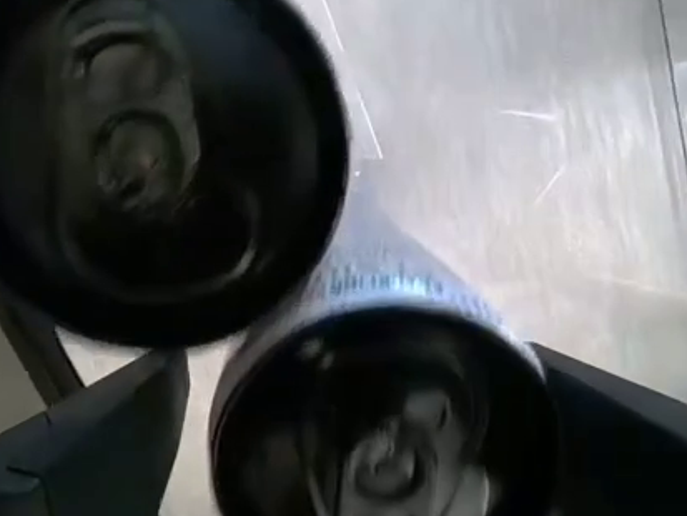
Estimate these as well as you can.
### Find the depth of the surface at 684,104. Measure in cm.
23.6cm.

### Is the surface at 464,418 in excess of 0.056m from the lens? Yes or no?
Yes.

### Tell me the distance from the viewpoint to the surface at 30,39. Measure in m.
0.067m.

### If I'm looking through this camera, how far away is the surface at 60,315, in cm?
7.2cm.

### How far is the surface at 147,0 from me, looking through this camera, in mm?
67mm.

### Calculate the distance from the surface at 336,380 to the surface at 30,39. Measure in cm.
6.2cm.

